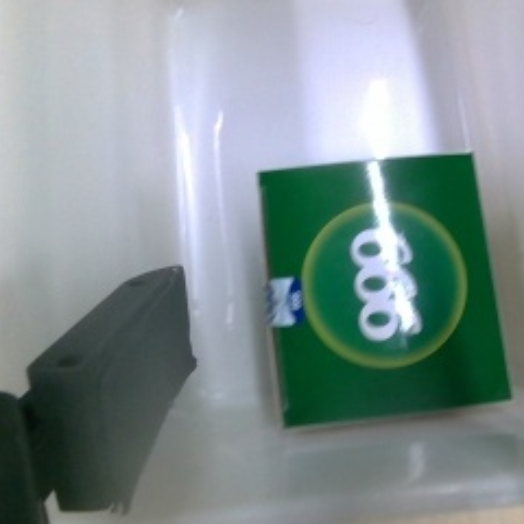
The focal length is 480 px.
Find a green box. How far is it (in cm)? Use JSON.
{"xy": [383, 308], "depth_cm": 15.1}
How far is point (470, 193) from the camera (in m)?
0.157
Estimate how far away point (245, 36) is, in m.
0.247
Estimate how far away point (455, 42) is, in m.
0.246
